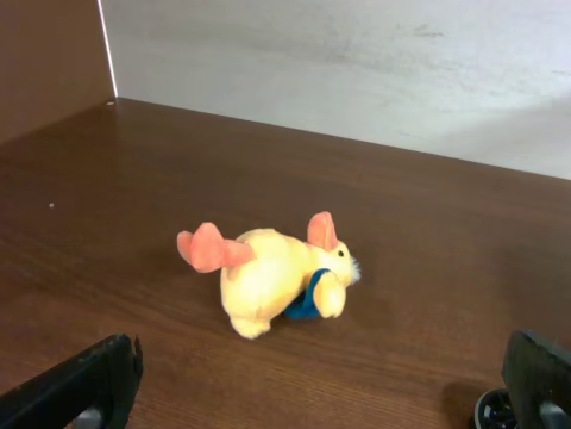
> Let me know the depth of the point at (386,403). No need to be exact.
25 centimetres
> Please tell me whether the point at (558,287) or the point at (174,377) is farther from the camera.
The point at (558,287)
> Checking: how far is the point at (558,287) from the duck at (270,277)? No need to be exact.
28 centimetres
> Range to the duck at (270,277)? No need to be exact.
27 centimetres
> How much more depth does the point at (10,58) have than the point at (393,403)? No need to be exact.
30 centimetres
